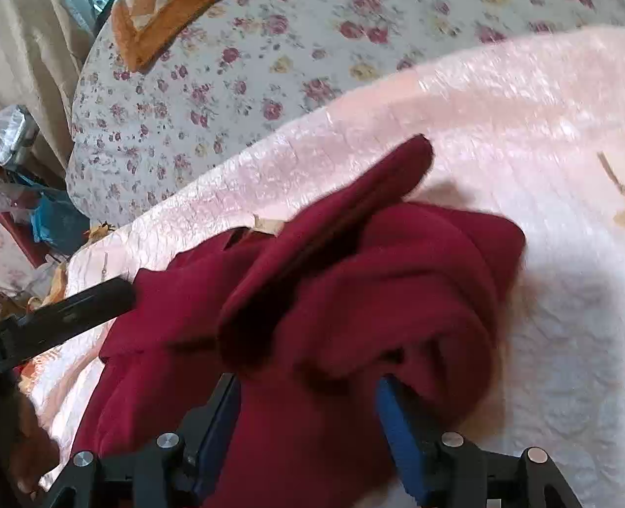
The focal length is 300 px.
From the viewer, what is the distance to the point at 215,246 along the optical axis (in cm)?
35.6

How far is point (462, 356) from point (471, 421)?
3.5 centimetres

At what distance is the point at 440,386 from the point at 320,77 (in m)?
0.313

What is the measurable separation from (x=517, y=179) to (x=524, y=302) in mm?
113

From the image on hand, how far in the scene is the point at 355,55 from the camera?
0.875 ft

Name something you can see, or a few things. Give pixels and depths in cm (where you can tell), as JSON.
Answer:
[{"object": "pink quilt", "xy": [596, 324]}, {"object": "orange patterned pillow", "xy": [174, 10]}, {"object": "floral bedspread", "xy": [301, 54], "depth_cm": 29.3}]

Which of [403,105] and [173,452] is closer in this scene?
[173,452]

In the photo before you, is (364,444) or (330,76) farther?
(330,76)

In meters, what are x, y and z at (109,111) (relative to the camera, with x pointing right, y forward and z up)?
(-0.406, 0.472, 0.314)

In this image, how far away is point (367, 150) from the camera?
27.9 centimetres

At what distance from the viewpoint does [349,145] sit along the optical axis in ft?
0.924

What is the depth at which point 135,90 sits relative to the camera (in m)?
0.424

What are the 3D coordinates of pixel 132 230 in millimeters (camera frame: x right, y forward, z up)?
(-341, 510, 57)

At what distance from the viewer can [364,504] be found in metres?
0.095

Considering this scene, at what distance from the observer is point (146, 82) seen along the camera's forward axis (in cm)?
40.7

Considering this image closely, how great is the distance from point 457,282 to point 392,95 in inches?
8.02

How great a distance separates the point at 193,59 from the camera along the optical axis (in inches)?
13.77

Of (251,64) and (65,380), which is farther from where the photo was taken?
(65,380)
